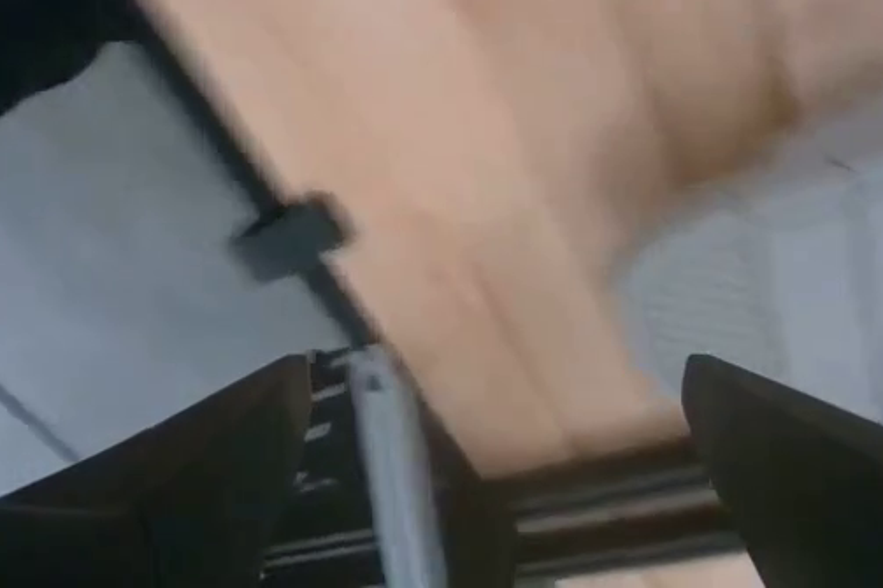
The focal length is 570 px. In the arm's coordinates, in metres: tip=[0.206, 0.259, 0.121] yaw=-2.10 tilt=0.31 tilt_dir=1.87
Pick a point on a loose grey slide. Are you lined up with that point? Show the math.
Loose grey slide: pixel (845, 290)
Spot straight below the gripper: (552, 138)
Gap right in the picture ≈ 0.085 m
Gap up in the picture ≈ -0.013 m
Picture right, in the arm's axes = (cos(yaw), sin(yaw)) = (cos(-2.10), sin(-2.10)) = (-0.505, -0.863)
Picture up, in the arm's axes = (-sin(yaw), cos(yaw)) = (0.863, -0.505)
Move = gap right × picture right + gap up × picture up = 0.085 × (-0.505, -0.863) + (-0.013) × (0.863, -0.505) = (-0.054, -0.067) m
Target = tip + move = (0.206, 0.259) + (-0.054, -0.067) = (0.152, 0.192) m
Length of the move = √((-0.054)² + (-0.067)²) = 0.086 m
Lined up (within 0.02 m)? 0.086 ≥ 0.02, so no
